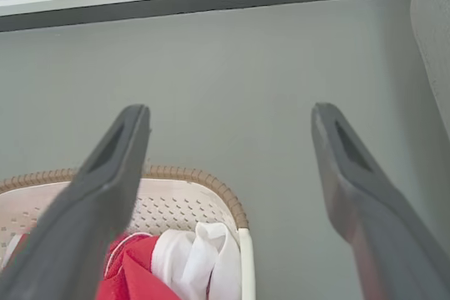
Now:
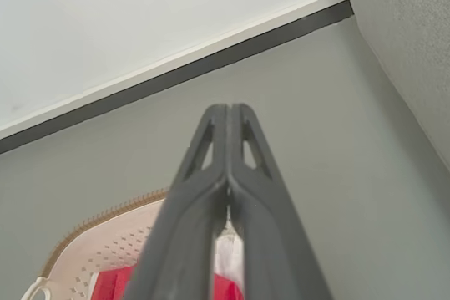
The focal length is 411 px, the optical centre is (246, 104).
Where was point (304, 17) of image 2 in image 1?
out of view
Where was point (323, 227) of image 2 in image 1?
[300, 247]
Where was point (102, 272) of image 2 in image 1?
[26, 235]
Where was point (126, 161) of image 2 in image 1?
[87, 93]
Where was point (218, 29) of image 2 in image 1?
out of view
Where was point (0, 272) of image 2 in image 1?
out of view
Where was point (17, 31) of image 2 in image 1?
out of view
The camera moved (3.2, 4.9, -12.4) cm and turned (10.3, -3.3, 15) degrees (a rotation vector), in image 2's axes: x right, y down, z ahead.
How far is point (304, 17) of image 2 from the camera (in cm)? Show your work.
In image 1: out of view, so can't triangulate
Depth: about 74.6 cm
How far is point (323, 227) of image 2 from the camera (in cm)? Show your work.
In image 1: (300, 247)
Lens distortion: small
With the camera's turn undone = (300, 247) rotated by (-10.3, 3.3, -15) degrees = (378, 313)
Shift in y = 313 - 227 = 86 px
Pixels from centre = 313 - 104 = 209 px
Depth = (focal length * move down - pixels from centre * move ahead) / shift = (411 * 4.9 - 209 * (-12.4)) / 86 = (2013.9 - (-2591.6)) / 86 = 4605.5 / 86 = 53.6 cm
